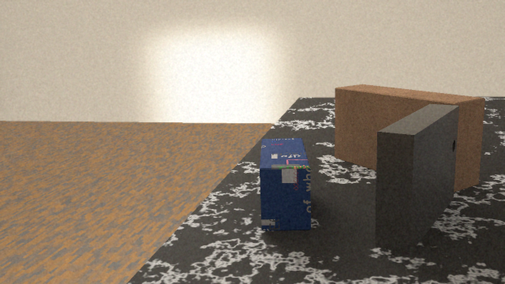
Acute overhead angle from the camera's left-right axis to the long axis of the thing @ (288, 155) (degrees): 88
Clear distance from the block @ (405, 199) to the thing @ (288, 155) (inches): 1.7
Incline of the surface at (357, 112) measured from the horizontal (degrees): 90
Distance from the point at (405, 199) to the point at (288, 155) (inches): 3.6
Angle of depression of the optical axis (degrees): 14
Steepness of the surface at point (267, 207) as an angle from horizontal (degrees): 90
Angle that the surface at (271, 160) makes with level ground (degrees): 0
